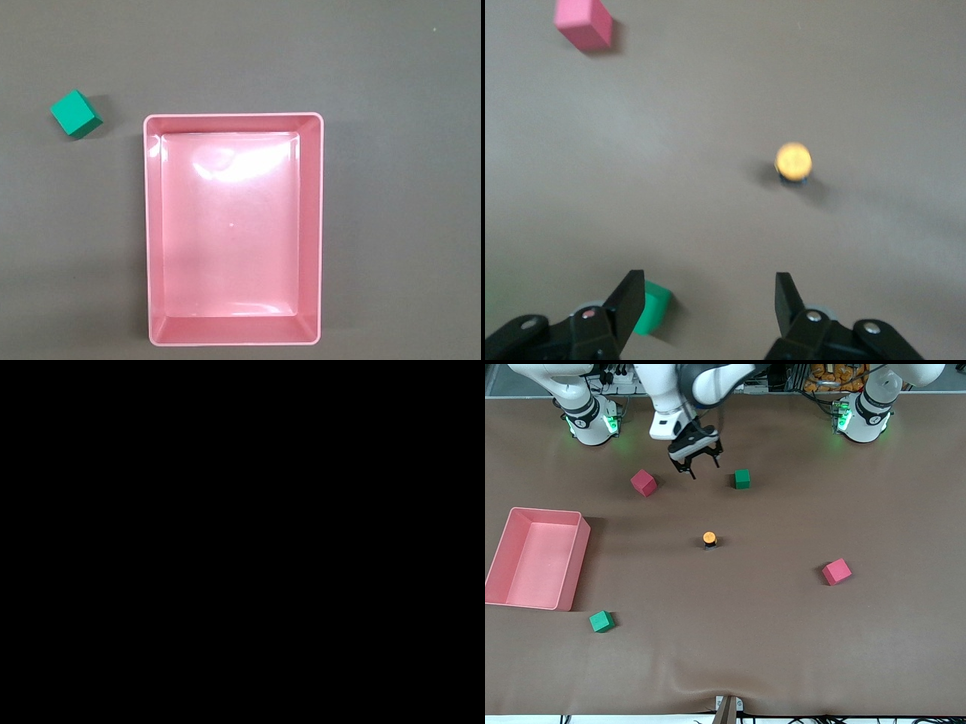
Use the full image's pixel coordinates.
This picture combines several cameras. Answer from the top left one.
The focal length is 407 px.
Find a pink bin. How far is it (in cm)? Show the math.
Position in the image: (233, 117)
Endpoints: (233, 114), (233, 345)
Size in pixels = 345 - 114 = 231 px
Actual size ≈ 32.4 cm
Distance from the camera = focal length * actual size / size in pixels = 407 * 32.4 / 231 = 57.1 cm
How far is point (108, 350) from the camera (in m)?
0.68
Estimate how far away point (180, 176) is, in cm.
64.2
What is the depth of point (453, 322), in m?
0.66
